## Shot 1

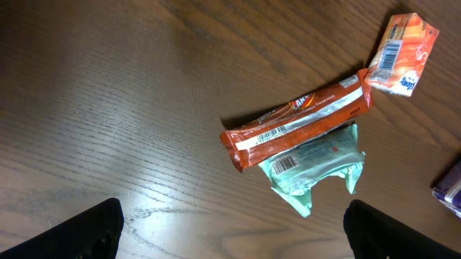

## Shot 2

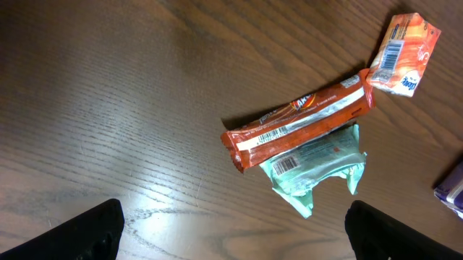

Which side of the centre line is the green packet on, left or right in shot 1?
right

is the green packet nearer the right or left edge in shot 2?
right

